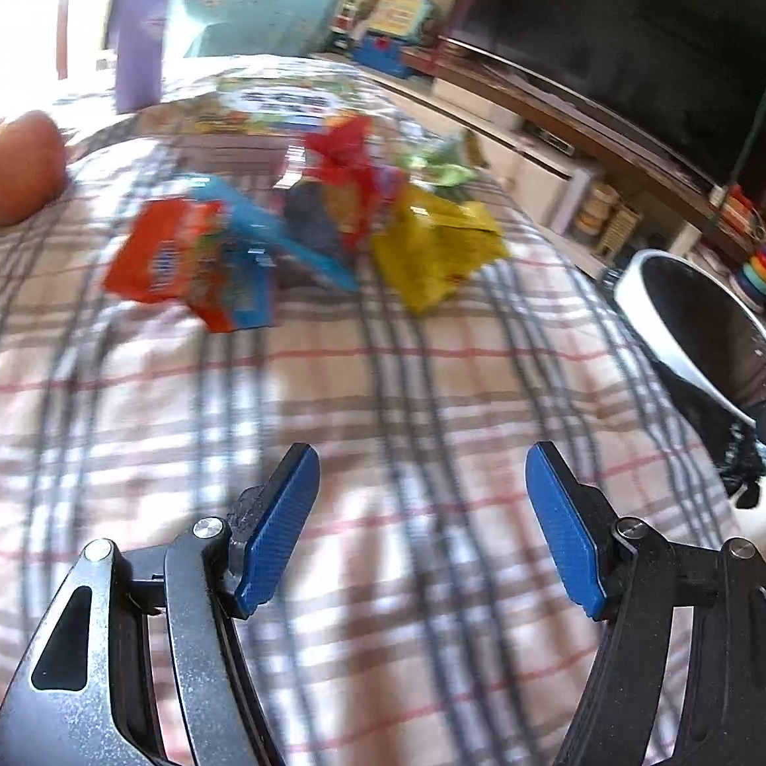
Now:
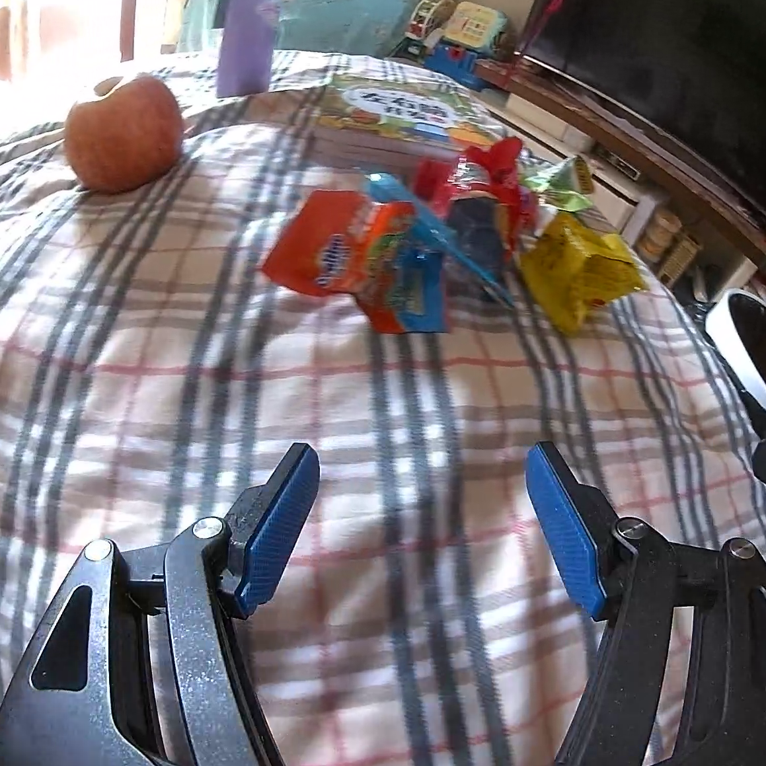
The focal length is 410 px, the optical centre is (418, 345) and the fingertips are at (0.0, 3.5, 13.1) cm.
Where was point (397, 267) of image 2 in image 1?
[231, 265]
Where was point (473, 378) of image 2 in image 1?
[294, 371]
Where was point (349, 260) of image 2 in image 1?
[178, 265]
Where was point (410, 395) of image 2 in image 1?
[227, 393]
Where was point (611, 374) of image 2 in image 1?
[474, 354]
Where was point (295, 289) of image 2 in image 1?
[134, 298]
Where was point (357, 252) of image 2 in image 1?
[183, 255]
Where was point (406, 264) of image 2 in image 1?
[241, 261]
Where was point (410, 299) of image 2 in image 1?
[240, 296]
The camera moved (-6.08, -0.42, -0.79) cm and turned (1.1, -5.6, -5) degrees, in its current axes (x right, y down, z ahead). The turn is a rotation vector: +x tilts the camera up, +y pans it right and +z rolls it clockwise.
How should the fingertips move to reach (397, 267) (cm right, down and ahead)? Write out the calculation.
Match in image 1: (231, 265)
Lens distortion: too large to triangulate
Depth by eye ≈ 19.5 cm
Right of the camera = (x - centre x) × depth / focal length = (397 - 418) × 19.5 / 410 = -1.0 cm
Down from the camera = (y - centre y) × depth / focal length = (267 - 345) × 19.5 / 410 = -3.7 cm
Offset = (right, down, depth) - fingertips = (-1.0, -3.7, 19.5) - (0.0, 3.5, 13.1) = (-1.0, -7.2, 6.4) cm
Between the fingers? no
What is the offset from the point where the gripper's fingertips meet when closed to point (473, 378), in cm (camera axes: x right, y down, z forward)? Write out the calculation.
Match in image 1: (294, 371)
Lens distortion: small
With the camera's turn undone = (294, 371) rotated by (-1.1, 5.6, 5) degrees = (334, 369)
Parallax in x = 334 - 473 = -139 px
Pixels from centre = 334 - 418 = -84 px
Depth = (focal length × move right - pixels from centre × move ahead) / parallax = (410 × (-6.08) - (-84) × (-0.79)) / (-139) = (-2492.8 - 66.36) / (-139) = -2559.16 / (-139) = 18.4 cm
Right of the camera = (x - centre x) × depth / focal length = (473 - 418) × 18.4 / 410 = 2.5 cm
Down from the camera = (y - centre y) × depth / focal length = (378 - 345) × 18.4 / 410 = 1.5 cm
Offset = (right, down, depth) - fingertips = (2.5, 1.5, 18.4) - (0.0, 3.5, 13.1) = (2.5, -2.0, 5.3) cm
Between the fingers? no
